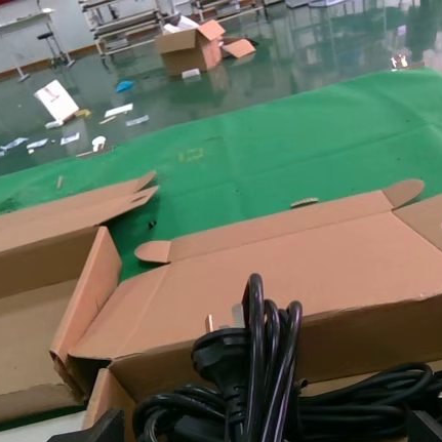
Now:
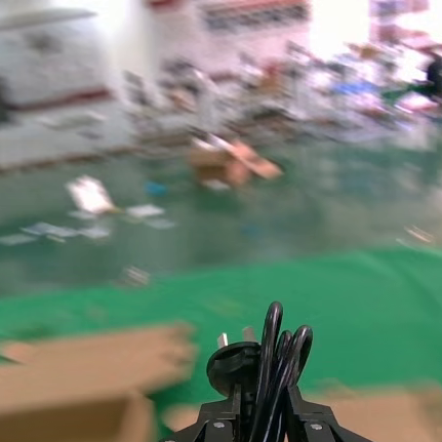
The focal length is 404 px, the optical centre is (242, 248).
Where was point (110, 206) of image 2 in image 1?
[76, 109]
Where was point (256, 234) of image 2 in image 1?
hidden
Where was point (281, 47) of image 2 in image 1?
out of view
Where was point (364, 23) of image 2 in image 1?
out of view
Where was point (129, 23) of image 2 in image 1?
out of view
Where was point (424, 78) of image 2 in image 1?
out of view
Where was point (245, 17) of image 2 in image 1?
out of view
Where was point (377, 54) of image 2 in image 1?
out of view
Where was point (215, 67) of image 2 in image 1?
out of view
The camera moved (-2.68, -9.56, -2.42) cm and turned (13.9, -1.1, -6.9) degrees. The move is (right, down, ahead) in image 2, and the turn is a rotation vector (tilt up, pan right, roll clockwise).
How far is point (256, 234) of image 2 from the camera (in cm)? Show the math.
Same point in image 1: hidden, so can't triangulate
Estimated depth ≈ 303.6 cm
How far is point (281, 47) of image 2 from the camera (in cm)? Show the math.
Same point in image 1: out of view, so can't triangulate
Estimated depth ≈ 542.5 cm
